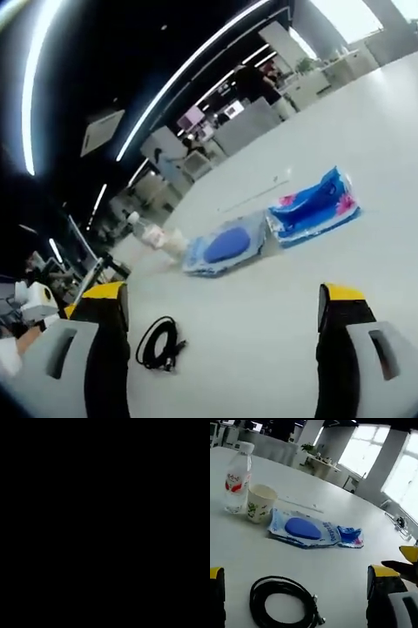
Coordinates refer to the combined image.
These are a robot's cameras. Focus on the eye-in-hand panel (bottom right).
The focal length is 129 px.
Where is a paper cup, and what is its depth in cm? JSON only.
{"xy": [260, 502], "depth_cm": 27.6}
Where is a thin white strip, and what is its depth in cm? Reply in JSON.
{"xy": [301, 504], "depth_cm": 50.9}
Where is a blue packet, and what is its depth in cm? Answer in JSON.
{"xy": [304, 528], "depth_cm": 35.6}
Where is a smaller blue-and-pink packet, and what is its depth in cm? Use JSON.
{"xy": [350, 535], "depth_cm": 42.2}
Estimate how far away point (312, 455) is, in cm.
346.8
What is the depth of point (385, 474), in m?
2.25
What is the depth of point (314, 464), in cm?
401.5
